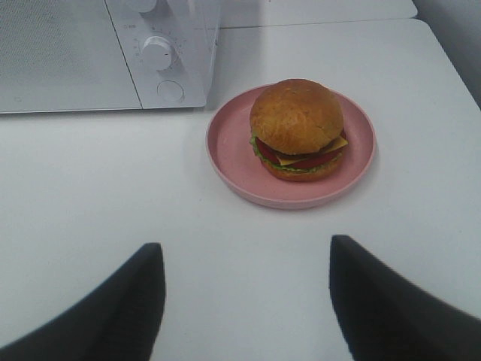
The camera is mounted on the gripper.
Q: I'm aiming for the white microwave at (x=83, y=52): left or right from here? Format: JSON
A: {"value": "left"}
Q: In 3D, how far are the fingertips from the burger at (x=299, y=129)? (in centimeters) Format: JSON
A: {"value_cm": 28.1}
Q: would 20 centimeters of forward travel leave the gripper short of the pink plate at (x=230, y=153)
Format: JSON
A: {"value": true}
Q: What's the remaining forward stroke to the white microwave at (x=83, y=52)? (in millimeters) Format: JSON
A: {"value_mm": 388}
